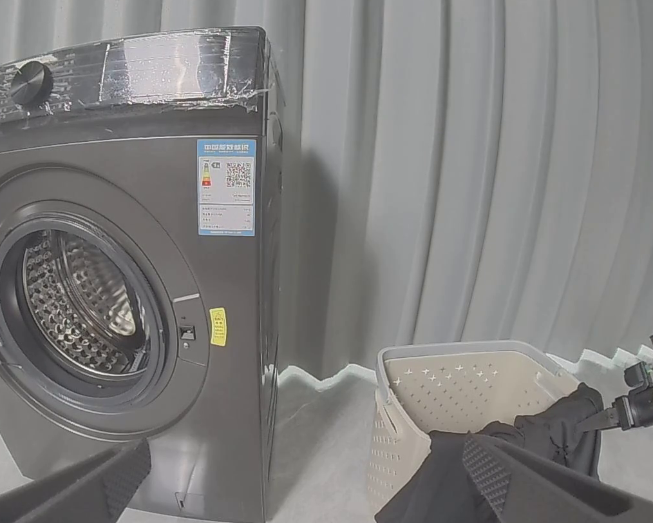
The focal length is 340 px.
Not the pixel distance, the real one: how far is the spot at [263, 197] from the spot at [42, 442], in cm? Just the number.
65.8
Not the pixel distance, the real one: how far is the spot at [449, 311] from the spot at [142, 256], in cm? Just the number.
93.4
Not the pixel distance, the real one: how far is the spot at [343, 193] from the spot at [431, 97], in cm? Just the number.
36.0
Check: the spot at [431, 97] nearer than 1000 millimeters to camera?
Yes.
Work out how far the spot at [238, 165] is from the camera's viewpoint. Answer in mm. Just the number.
358
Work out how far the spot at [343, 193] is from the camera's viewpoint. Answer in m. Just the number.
0.899
